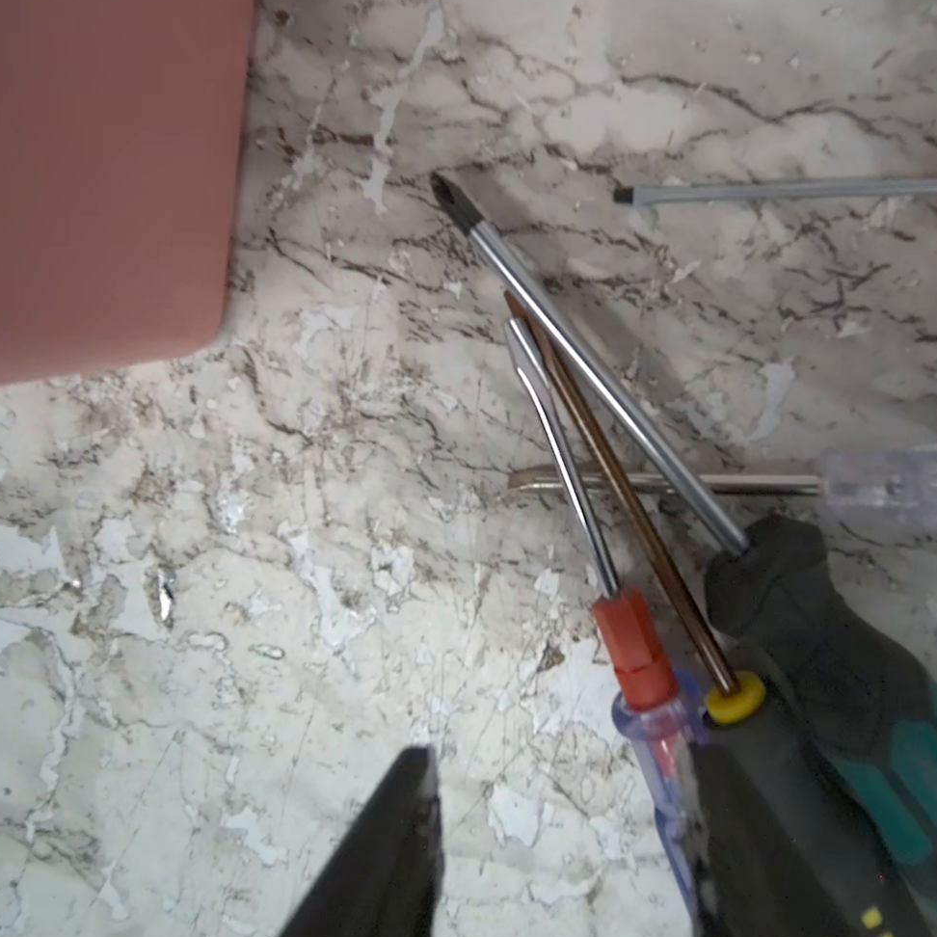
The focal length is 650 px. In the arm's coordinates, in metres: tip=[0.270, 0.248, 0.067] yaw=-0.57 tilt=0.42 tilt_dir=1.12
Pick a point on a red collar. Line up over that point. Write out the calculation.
Red collar: pixel (651, 688)
Going straight down, the gripper lands at: (562, 639)
Offset right in the image ≈ 0.019 m
Offset up in the image ≈ -0.004 m
Image right, in the arm's axes = (cos(yaw), sin(yaw)) = (cos(-0.57), sin(-0.57)) = (0.842, -0.540)
Image up, in the arm's axes = (-sin(yaw), cos(yaw)) = (0.540, 0.842)
Move = offset right × image right + offset up × image up = 0.019 × (0.842, -0.540) + (-0.004) × (0.540, 0.842) = (0.014, -0.014) m
Goal = tip + move = (0.270, 0.248) + (0.014, -0.014) = (0.284, 0.234) m
Distance to move = √(0.014² + (-0.014)²) = 0.01980 m
Lined up before the move (within 0.02 m)? 0.01980 < 0.02, so yes
